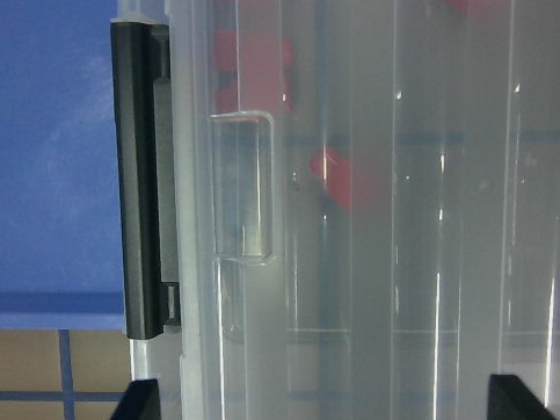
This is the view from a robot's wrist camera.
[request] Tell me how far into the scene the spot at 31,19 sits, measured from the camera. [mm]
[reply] That's 444 mm.
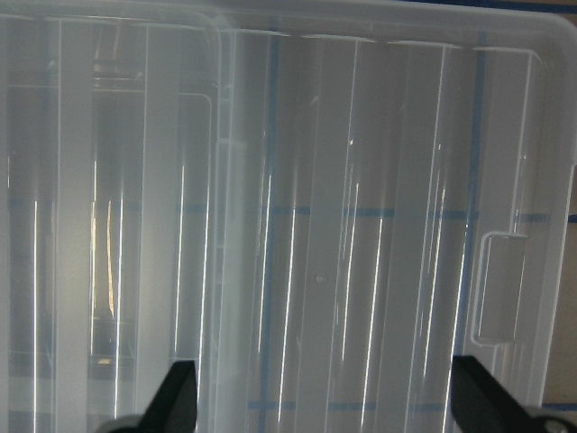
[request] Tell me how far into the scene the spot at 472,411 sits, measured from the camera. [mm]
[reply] That's 131 mm.
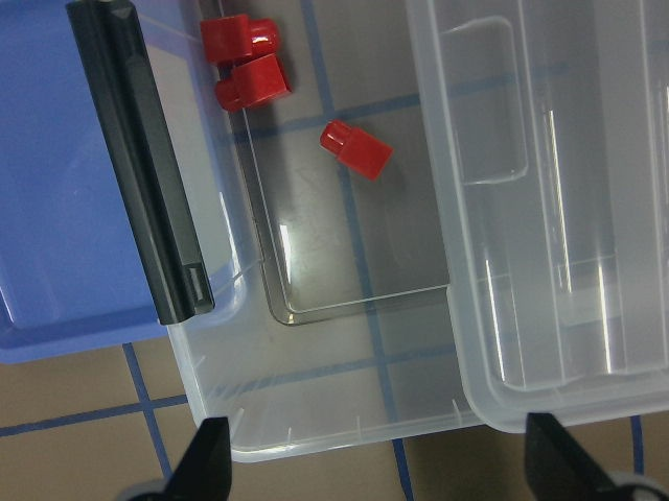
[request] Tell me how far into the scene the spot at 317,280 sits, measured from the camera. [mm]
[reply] That's 452 mm.
